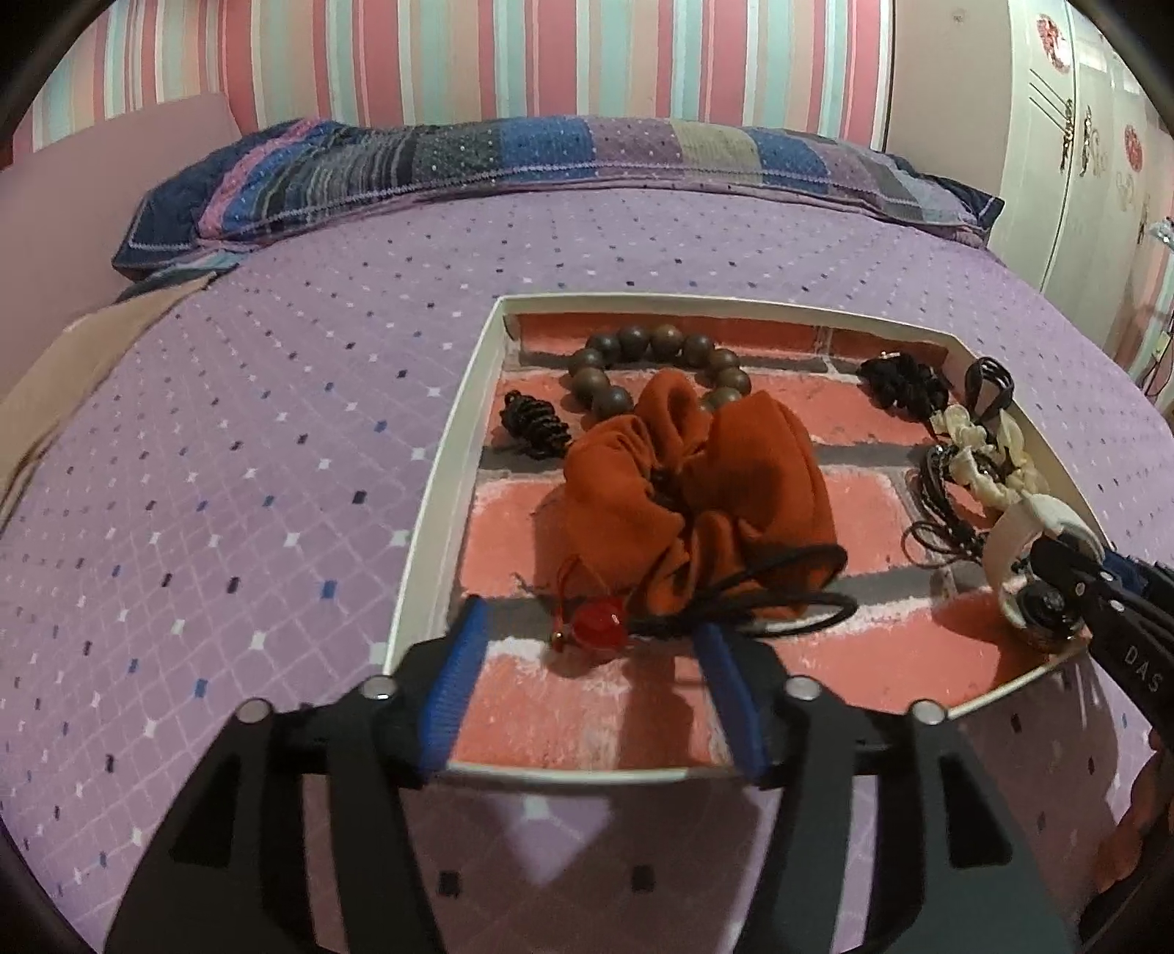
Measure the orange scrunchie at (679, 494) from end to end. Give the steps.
True span ≈ 7.6 cm
Edges: (567, 535), (806, 431)
Span in pixels = √((806 - 567)² + (535 - 431)²) = 261 px
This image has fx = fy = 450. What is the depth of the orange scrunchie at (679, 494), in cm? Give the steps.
Distance from the camera = focal length · true span / span in pixels = 450 · 7.6 / 261 = 13.1 cm
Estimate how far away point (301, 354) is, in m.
0.287
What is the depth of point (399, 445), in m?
0.213
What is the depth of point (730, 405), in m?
0.125
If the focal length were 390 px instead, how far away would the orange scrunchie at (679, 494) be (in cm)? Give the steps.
Distance from the camera = focal length · true span / span in pixels = 390 · 7.6 / 261 = 11.4 cm
